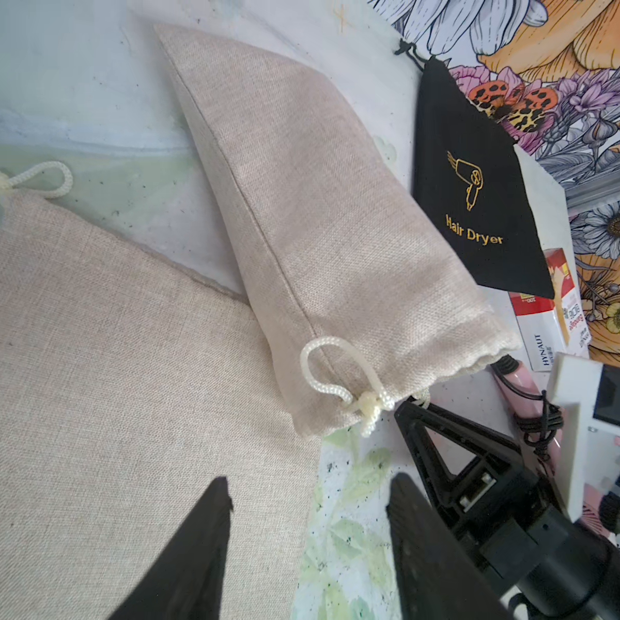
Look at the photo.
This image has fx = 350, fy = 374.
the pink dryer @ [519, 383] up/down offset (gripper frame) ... down: 16.3 cm
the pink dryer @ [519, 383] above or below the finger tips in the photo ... above
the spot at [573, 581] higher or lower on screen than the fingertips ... lower
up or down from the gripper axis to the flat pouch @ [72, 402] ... down
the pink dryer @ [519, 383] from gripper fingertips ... 37.1 cm
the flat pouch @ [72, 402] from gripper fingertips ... 13.7 cm
